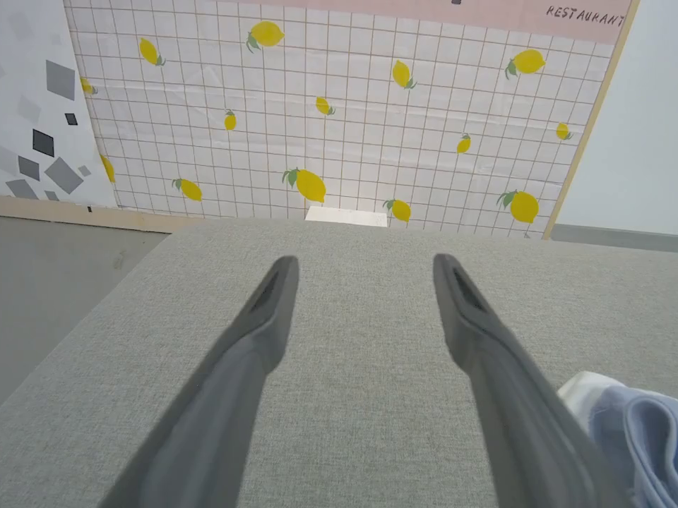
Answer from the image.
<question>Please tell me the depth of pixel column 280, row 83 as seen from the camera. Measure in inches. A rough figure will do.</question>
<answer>About 30 in</answer>
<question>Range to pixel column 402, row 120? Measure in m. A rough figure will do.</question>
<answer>About 0.79 m</answer>
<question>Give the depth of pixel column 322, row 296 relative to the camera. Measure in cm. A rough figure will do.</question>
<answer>About 31 cm</answer>
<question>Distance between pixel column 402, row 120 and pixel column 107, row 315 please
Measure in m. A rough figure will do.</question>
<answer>About 0.70 m</answer>
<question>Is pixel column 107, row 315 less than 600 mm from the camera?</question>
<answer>Yes</answer>
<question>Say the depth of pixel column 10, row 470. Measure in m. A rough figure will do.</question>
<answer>About 0.19 m</answer>
